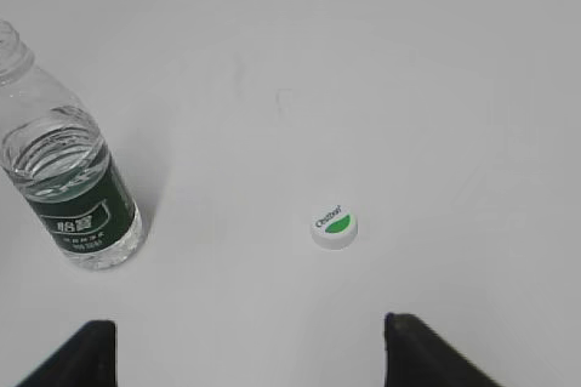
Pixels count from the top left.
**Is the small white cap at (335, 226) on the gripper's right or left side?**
right

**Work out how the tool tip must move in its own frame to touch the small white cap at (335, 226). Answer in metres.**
right: 0.060 metres; down: 0.079 metres; forward: 0.257 metres

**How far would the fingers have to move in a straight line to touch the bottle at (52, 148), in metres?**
0.243 metres

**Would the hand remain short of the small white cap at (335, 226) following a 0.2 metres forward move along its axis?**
yes

